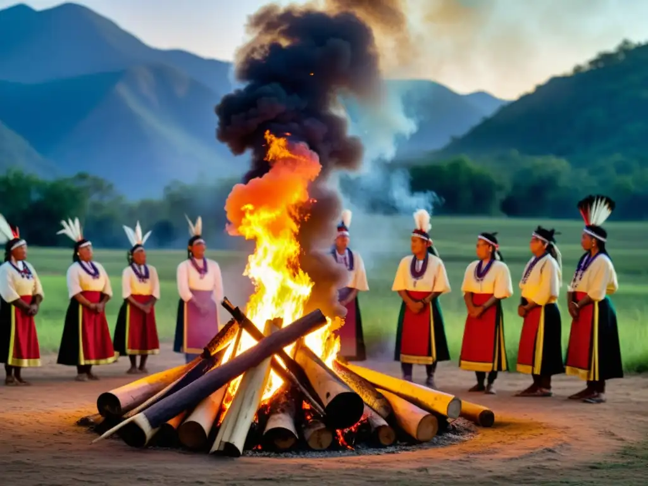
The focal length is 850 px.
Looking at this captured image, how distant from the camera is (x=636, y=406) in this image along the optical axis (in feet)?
29.0

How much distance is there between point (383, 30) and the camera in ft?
28.5

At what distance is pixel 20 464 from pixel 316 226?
3801 mm

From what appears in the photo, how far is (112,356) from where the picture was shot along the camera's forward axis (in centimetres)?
1058

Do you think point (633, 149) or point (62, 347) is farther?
point (633, 149)

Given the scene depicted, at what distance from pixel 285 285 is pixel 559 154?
13203mm

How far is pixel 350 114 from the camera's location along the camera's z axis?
8.66 m

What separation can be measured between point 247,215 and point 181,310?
3727 millimetres

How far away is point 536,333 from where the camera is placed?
937 cm

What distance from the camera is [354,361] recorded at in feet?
40.0

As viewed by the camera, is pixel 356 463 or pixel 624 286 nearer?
pixel 356 463

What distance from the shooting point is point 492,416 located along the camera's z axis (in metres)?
7.45

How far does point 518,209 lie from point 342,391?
41.5ft

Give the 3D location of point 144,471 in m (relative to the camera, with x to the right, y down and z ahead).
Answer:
(-1.17, 1.49, 5.54)

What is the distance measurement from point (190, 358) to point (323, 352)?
4039 millimetres

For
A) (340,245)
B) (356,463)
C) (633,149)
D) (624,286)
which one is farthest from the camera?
(633,149)

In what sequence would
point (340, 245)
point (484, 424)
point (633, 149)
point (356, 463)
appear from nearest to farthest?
point (356, 463) < point (484, 424) < point (340, 245) < point (633, 149)

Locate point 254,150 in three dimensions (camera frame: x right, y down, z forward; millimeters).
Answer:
(-682, -898, 8297)

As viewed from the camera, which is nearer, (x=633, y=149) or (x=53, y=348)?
(x=53, y=348)

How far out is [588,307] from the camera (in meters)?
9.10

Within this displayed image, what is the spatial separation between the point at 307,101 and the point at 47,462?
162 inches

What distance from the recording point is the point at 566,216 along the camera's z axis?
59.0ft

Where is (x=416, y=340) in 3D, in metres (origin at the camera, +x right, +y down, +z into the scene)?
(1.08, 1.13, 9.91)
